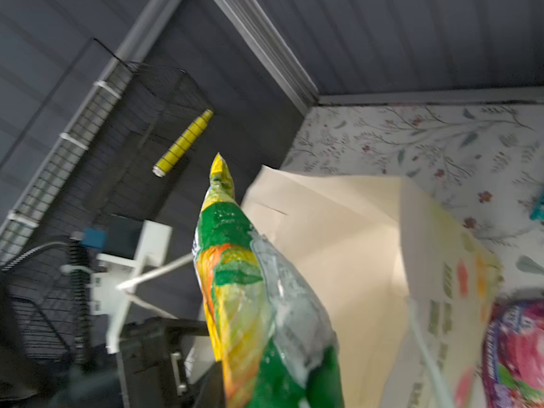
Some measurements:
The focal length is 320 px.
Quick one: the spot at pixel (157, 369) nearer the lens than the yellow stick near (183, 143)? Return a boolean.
true
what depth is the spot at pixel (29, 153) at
44.0 cm
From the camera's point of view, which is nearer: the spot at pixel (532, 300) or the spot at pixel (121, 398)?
the spot at pixel (121, 398)
